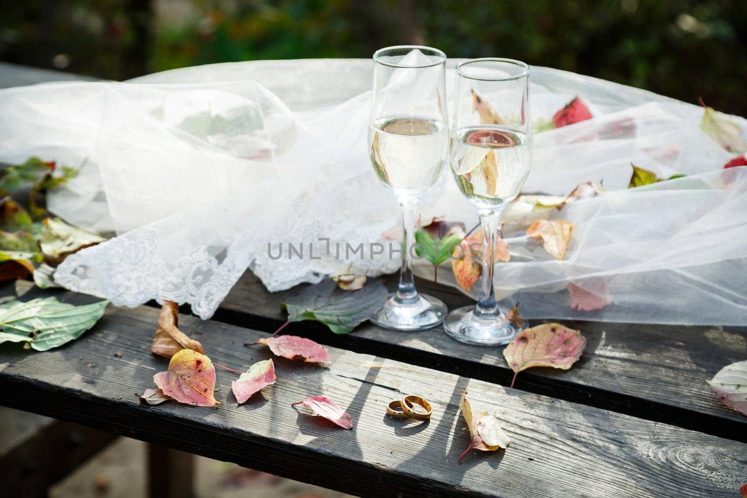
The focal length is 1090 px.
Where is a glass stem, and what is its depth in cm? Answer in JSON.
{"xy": [406, 243], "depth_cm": 86.8}
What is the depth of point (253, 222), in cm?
90.4
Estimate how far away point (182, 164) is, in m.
0.929
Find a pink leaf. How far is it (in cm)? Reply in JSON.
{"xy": [545, 348], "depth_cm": 83.1}
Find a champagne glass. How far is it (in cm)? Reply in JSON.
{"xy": [489, 174], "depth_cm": 79.0}
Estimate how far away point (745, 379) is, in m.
0.792
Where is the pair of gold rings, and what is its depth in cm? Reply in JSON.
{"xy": [409, 408], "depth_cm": 76.7}
